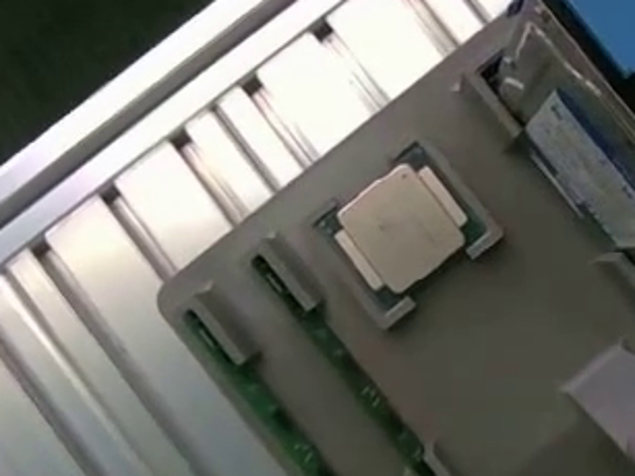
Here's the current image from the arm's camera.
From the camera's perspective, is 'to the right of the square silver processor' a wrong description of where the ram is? yes
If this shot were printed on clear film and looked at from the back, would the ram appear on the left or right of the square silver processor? right
